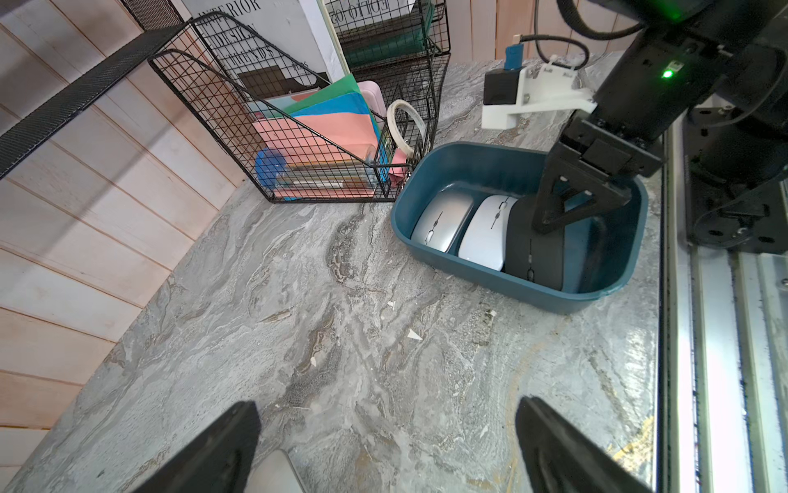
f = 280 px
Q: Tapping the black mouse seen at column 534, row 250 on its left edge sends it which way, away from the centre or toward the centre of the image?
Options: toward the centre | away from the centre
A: away from the centre
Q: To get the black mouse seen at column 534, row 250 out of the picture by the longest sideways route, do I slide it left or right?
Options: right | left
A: left
